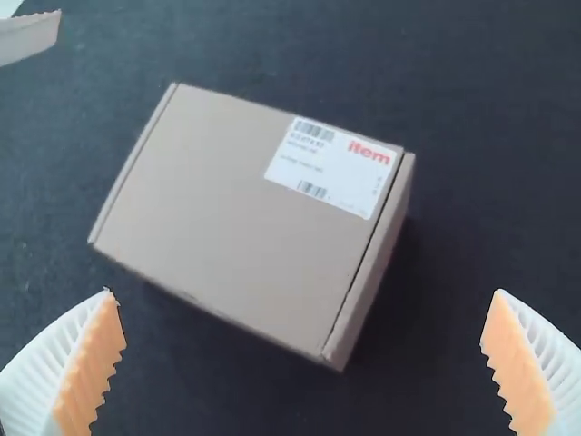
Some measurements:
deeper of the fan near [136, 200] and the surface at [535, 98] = no fan in this image
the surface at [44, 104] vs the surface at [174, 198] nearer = the surface at [174, 198]
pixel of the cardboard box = [227, 237]
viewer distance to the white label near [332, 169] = 289 millimeters
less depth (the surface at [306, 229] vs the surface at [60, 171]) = the surface at [306, 229]
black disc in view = no
